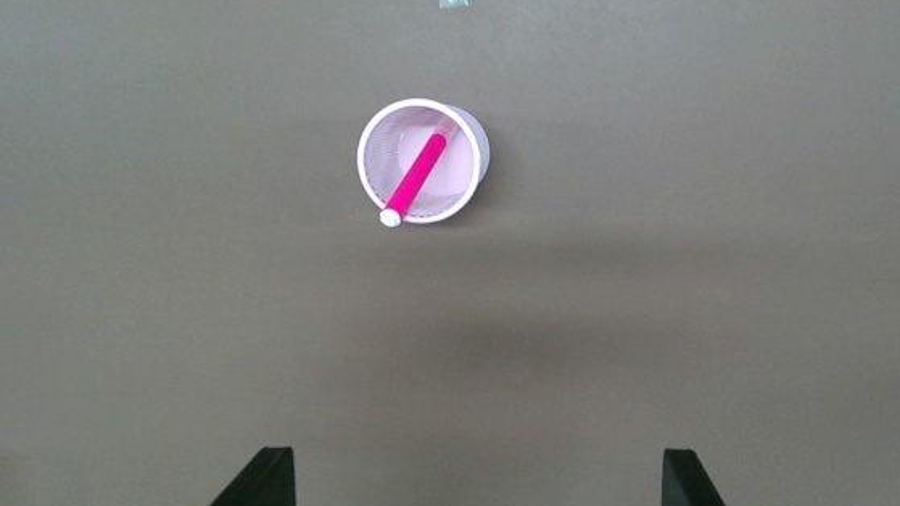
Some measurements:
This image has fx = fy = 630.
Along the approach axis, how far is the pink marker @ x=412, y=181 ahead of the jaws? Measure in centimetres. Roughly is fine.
31 centimetres
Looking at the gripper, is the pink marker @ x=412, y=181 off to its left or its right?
left
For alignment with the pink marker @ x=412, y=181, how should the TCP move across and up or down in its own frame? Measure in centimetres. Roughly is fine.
left 7 centimetres / up 7 centimetres
